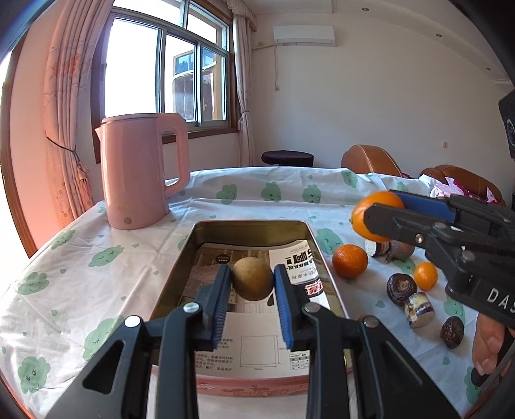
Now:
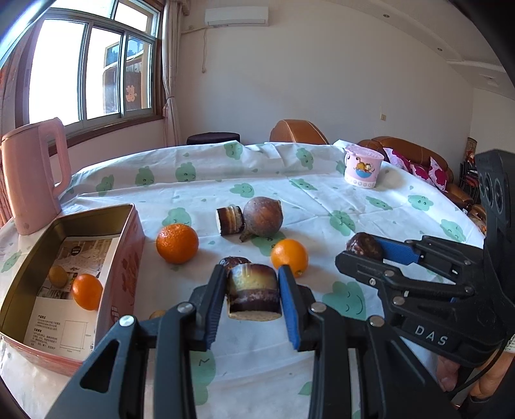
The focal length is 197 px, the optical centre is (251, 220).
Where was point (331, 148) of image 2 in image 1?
[420, 183]
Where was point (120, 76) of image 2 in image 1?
[196, 86]
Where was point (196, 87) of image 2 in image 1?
[269, 104]
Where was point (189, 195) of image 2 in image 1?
[324, 217]
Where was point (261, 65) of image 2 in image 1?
[332, 87]
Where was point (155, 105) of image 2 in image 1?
[230, 118]
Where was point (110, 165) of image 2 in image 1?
[231, 175]
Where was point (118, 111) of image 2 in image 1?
[195, 120]
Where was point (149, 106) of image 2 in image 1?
[224, 118]
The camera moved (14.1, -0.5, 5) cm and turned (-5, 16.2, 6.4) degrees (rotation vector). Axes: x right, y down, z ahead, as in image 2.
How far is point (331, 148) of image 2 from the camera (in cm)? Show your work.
Match in image 1: (420, 183)
Lens distortion: too large to triangulate
Estimated depth ~ 50.8 cm
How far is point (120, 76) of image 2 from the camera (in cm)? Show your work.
Match in image 1: (196, 86)
Lens distortion: too large to triangulate
Estimated depth ~ 110.4 cm
